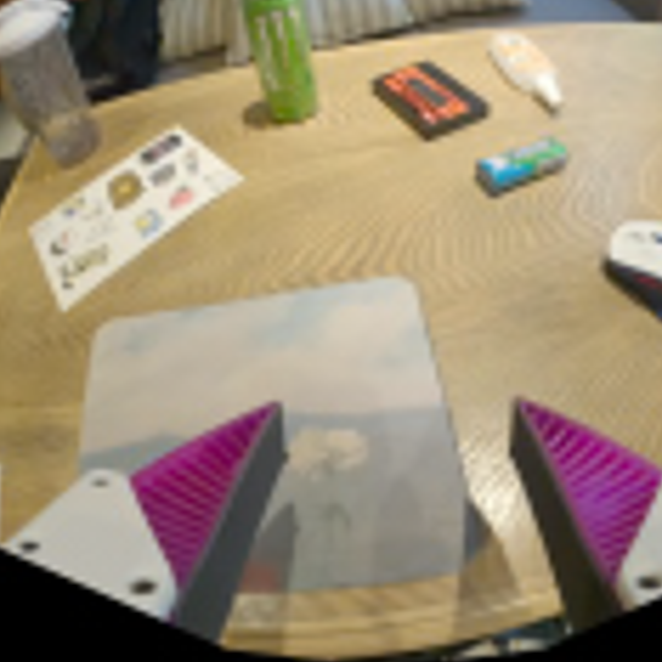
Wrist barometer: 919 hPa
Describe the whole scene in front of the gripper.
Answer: A wooden table with a curved edge holds a scattering of small items, including a sheet of stickers, a green can, an orange and black cassette-like item and a small white bottle. A mat printed with a cloudy sky lies nearest the camera, between and beneath two purple ribbed gripper fingers. Pale pleated fabric is visible behind the table.
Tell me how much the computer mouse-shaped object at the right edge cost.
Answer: Can't tell from the photo.
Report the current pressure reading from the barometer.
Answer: The barometer reads 919 hPa.
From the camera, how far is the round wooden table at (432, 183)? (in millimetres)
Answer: 406mm
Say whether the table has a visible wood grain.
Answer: Yes, wood grain is visible across the tabletop.
